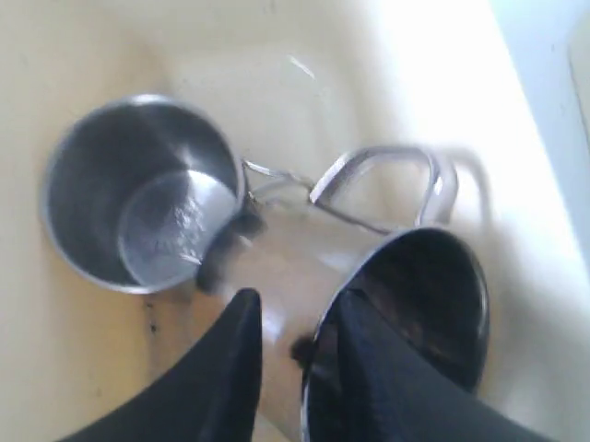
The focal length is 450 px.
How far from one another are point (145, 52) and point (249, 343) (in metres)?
0.253

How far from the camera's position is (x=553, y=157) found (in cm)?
29.7

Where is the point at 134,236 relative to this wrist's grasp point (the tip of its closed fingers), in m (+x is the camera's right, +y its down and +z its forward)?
(-0.097, -0.011, 0.153)

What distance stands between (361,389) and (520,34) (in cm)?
32.4

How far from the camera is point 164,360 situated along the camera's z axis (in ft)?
0.873

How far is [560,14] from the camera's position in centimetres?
33.2

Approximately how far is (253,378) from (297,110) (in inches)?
9.17

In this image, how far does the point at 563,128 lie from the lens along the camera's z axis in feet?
1.001

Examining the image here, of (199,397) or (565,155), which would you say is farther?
(565,155)

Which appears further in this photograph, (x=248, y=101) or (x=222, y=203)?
(x=248, y=101)

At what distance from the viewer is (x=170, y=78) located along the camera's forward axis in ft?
1.034

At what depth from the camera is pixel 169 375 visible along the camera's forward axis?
3.05 inches

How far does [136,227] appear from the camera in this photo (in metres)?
0.275

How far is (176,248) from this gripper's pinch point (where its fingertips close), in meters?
0.170

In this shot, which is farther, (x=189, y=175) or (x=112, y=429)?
(x=189, y=175)

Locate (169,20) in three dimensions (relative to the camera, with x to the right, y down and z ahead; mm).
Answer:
(-80, -116, 294)

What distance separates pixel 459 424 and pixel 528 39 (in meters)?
0.339

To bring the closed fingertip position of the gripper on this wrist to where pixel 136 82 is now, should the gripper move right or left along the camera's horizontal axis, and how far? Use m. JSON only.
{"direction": "left", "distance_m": 0.104}

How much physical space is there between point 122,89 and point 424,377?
0.883 feet

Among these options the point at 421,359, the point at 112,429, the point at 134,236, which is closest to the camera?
the point at 112,429

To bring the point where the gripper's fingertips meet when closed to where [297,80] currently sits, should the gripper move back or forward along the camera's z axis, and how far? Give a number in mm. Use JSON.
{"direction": "forward", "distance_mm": 202}

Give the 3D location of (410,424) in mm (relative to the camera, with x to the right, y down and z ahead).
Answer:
(16, 31, 62)

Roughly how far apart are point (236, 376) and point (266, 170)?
0.727 ft

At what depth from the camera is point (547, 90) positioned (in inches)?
12.36

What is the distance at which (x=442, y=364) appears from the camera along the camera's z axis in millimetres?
163

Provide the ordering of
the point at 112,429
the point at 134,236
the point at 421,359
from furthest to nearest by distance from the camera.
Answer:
the point at 134,236 > the point at 421,359 > the point at 112,429

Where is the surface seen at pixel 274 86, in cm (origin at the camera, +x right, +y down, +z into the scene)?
(-1.3, -8.1, 32.0)
